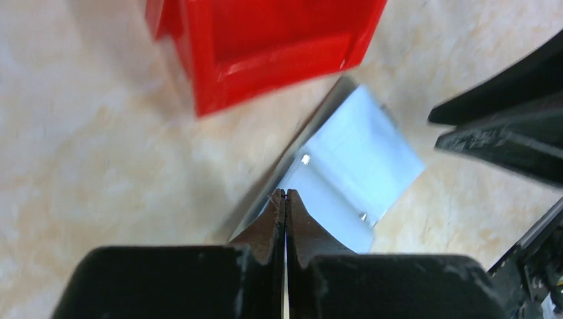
Farther one, the spot at (x=141, y=216) or the spot at (x=234, y=294)? The spot at (x=141, y=216).
the depth at the spot at (x=526, y=297)? 0.358m.
Report the depth value at the spot at (x=491, y=255). 0.335m.
If you stretched a string from the spot at (x=301, y=33) straight to the spot at (x=491, y=255), how long would it be? 0.335m.
Compare the depth of the spot at (x=512, y=222) and the spot at (x=301, y=33); which is closer to the camera? The spot at (x=301, y=33).
